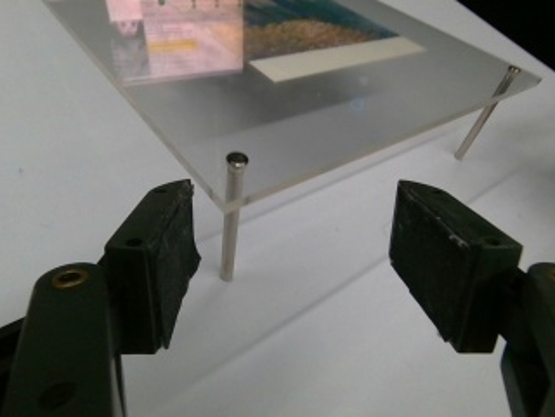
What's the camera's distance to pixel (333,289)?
191 millimetres
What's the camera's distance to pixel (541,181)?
308 millimetres
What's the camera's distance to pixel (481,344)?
78 millimetres
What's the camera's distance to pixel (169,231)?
81 millimetres
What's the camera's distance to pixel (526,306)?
68 millimetres
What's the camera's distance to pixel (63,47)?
235 millimetres
